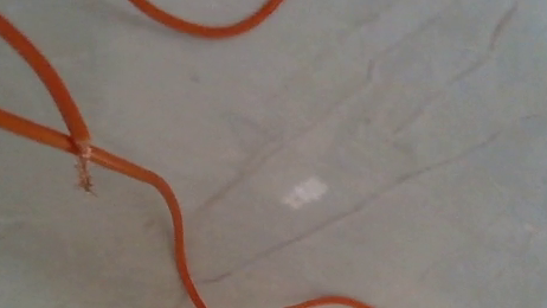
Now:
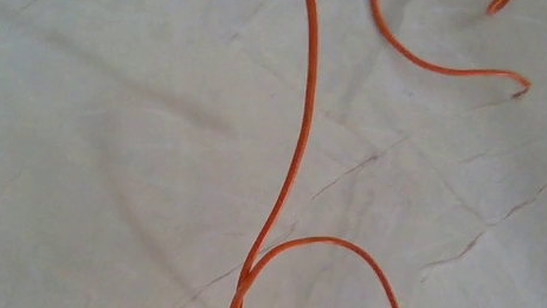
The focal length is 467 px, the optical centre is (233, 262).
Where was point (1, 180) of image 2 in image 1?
out of view
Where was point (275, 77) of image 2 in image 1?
out of view
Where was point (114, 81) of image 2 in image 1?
out of view
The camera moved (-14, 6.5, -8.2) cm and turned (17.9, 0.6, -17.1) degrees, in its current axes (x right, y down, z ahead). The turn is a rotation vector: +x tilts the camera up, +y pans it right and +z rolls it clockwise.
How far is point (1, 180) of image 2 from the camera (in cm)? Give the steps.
Same point in image 1: out of view, so can't triangulate
Depth ≈ 11.9 cm
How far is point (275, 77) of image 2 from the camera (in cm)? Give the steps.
Same point in image 1: out of view, so can't triangulate
Depth ≈ 13.5 cm
